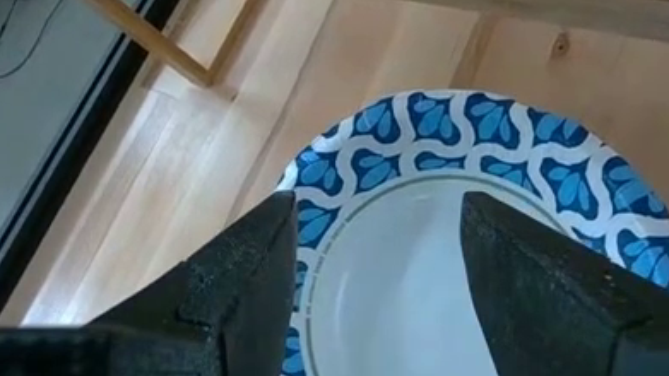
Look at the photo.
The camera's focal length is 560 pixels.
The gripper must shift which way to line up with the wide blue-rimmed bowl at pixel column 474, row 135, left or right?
right
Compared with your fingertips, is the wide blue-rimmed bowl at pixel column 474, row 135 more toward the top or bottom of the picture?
top
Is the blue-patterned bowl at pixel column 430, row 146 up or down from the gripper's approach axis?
down
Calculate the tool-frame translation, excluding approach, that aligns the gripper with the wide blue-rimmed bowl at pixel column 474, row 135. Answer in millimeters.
53 millimeters to the right, 35 millimeters down
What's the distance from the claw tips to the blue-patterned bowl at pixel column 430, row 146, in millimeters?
150 millimeters
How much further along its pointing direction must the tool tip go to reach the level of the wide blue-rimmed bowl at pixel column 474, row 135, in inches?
5.1 inches
